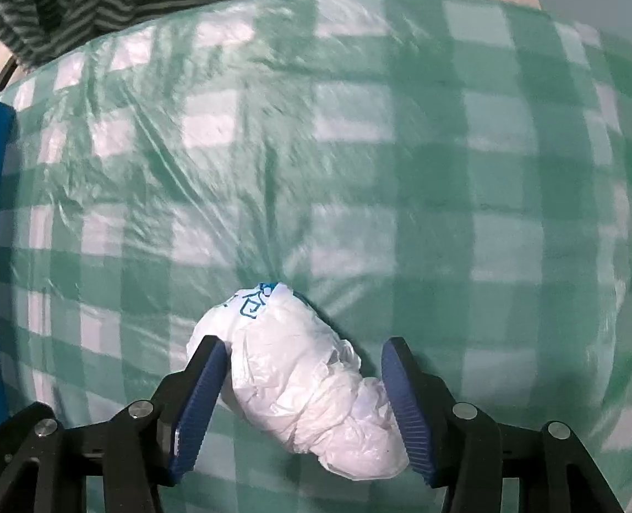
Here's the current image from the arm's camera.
Check whether the distance from the camera to the crumpled white plastic bag @ (313, 388) is below 5 cm.
(A) No (B) Yes
Answer:
A
Which is farther from the spot the photo was taken from, the green checked tablecloth @ (374, 168) or the spot at (17, 290)?
(A) the green checked tablecloth @ (374, 168) (B) the spot at (17, 290)
Answer:
B
I need to know which is nearer the camera, the spot at (196, 436) or the spot at (273, 489).
(A) the spot at (196, 436) (B) the spot at (273, 489)
Answer:
A
Compute the depth of the spot at (106, 83) in camera coordinates.
(A) 8.4 cm (B) 16.9 cm (C) 4.2 cm
Answer:
B
Could you estimate how far the spot at (157, 441) is from the camera?
(A) 6.6 cm (B) 3.3 cm
Answer:
A
How far are the green checked tablecloth @ (374, 168) and the crumpled white plastic bag @ (313, 388) from each other?
(A) 9.2 cm (B) 14.4 cm
Answer:
A
From this vantage point, how far off is the spot at (344, 31)?
(A) 9.4 cm (B) 14.5 cm (C) 6.1 cm
Answer:
B
